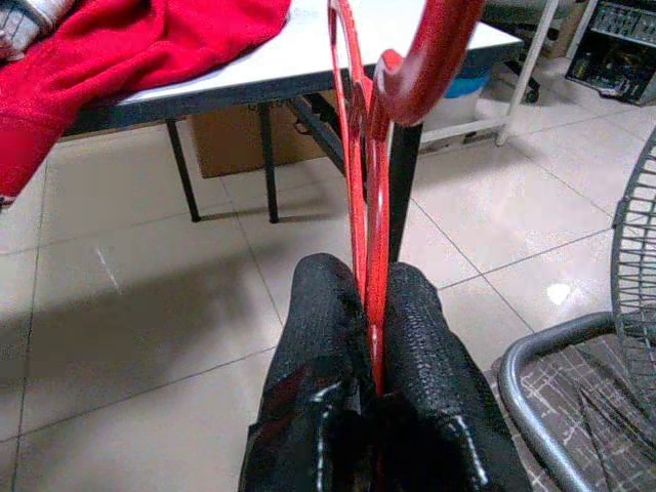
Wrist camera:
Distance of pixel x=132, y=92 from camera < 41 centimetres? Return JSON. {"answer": true}
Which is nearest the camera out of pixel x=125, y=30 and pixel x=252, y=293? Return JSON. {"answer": "pixel x=125, y=30"}
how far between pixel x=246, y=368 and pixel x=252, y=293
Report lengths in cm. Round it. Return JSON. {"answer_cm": 19}
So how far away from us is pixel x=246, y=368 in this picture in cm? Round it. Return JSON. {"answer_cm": 87}
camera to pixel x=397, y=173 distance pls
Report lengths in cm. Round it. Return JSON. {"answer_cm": 47}
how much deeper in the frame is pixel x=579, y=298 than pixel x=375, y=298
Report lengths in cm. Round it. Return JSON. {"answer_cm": 95}
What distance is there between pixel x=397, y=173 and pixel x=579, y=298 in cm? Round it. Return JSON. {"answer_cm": 80}
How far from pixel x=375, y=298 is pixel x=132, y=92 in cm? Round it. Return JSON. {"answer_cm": 26}
